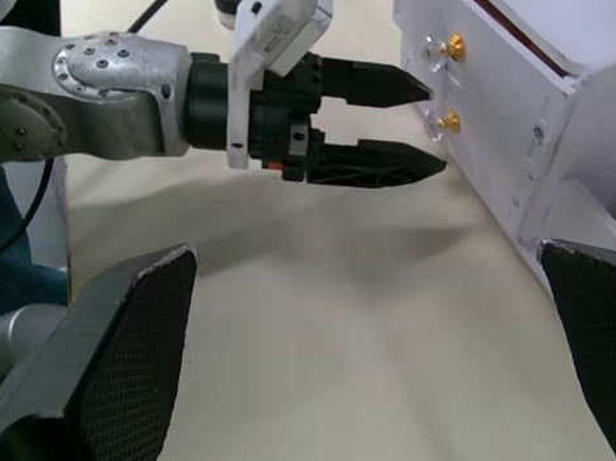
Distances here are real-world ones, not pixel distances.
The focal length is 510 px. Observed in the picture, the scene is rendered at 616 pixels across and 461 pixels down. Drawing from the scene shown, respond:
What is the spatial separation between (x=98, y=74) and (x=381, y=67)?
0.14 metres

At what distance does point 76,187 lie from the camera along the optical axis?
1.130 feet

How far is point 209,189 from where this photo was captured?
0.33 m

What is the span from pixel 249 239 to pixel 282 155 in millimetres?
69

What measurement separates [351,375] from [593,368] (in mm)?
169

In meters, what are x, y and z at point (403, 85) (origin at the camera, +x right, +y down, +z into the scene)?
(0.053, -0.080, 0.276)

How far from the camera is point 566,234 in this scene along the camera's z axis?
230 millimetres

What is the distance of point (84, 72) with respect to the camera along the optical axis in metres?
0.24

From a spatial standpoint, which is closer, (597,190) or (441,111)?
(597,190)

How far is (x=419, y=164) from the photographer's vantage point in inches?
10.22

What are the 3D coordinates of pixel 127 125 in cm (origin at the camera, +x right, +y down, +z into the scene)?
(-8.8, -5.1, 24.8)

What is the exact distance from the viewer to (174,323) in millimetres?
87

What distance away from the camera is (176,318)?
0.09m

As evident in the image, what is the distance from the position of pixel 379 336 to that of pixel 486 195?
9.9 centimetres

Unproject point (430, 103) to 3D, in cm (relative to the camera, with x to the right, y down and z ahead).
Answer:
(7.8, -8.1, 31.7)

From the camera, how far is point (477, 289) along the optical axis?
0.26 metres

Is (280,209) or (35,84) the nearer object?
(35,84)

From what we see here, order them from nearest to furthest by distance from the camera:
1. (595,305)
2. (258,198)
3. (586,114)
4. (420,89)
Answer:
(595,305)
(586,114)
(420,89)
(258,198)

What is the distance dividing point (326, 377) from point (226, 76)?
0.508 feet

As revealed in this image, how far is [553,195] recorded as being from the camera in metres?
0.23

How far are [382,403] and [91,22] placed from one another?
433mm

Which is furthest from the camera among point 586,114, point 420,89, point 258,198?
point 258,198
